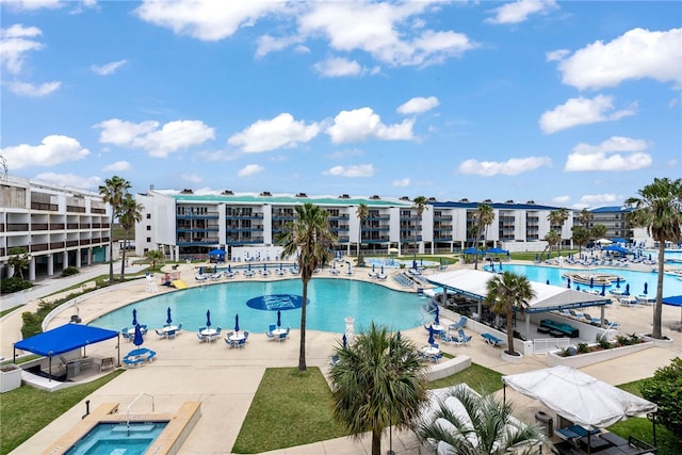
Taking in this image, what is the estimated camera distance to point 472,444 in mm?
7977

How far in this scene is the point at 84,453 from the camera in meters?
11.2

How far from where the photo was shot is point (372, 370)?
9.26 meters

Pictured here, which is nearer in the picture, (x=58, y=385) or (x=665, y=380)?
(x=665, y=380)

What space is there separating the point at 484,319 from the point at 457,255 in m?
52.0

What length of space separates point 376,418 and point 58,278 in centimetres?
4957

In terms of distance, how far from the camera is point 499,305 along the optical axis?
63.6 feet

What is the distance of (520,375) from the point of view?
12250 mm

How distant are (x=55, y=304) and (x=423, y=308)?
95.4 ft

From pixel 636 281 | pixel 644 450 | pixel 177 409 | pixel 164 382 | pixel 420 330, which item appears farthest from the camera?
pixel 636 281

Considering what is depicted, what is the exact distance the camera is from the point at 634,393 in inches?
598

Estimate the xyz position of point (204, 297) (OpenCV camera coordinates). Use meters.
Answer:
(-13.20, 6.78, 36.66)

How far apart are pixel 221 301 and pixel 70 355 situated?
55.7ft

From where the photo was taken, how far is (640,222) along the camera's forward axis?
872 inches

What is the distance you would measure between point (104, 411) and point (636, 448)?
16773mm

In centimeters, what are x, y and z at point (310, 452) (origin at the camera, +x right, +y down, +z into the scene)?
(-90, 668, 1130)

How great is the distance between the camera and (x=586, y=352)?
18812 mm

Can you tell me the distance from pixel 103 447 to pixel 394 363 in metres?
9.49

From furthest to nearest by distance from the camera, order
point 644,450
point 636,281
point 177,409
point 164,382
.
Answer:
1. point 636,281
2. point 164,382
3. point 177,409
4. point 644,450

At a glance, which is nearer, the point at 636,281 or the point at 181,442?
the point at 181,442

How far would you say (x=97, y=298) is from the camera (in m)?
33.8

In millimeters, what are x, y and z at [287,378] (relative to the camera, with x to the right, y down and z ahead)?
(-2390, 6721, 16891)

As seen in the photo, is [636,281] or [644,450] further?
[636,281]
